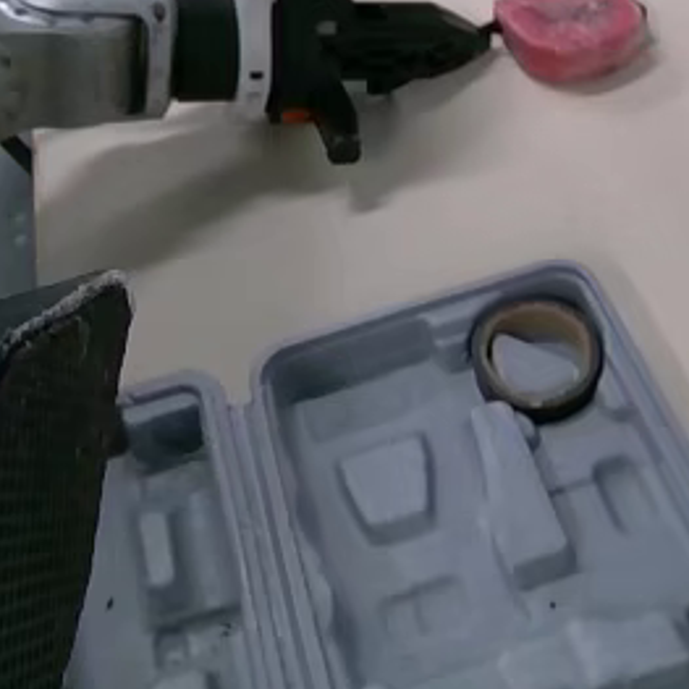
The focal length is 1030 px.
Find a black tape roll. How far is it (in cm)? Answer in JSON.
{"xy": [530, 320], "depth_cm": 34.7}
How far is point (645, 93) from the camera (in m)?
0.430
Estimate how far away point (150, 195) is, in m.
0.430
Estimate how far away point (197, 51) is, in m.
0.401
